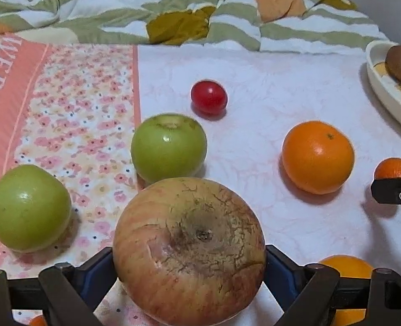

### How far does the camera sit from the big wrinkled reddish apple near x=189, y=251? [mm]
115

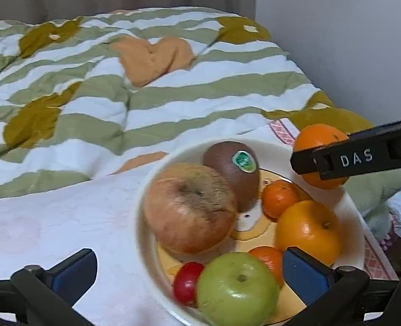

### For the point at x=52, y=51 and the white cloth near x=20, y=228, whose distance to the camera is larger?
point at x=52, y=51

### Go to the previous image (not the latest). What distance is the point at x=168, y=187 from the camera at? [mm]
135

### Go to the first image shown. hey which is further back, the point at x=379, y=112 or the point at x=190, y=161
point at x=379, y=112

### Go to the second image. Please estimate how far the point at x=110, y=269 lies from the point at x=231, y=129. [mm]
387

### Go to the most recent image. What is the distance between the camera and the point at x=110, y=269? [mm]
243

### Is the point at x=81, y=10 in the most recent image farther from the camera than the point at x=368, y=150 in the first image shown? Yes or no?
Yes.

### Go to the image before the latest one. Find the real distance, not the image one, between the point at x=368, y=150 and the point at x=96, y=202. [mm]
248

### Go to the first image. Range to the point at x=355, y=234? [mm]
217

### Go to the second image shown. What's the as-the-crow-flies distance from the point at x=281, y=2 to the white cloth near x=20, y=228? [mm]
1131

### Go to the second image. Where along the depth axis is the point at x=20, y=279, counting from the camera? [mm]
84

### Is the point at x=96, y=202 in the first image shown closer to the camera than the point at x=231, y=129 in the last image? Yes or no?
Yes.

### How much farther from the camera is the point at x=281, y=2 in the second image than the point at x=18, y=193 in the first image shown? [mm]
881

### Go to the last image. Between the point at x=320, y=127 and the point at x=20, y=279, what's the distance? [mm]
238

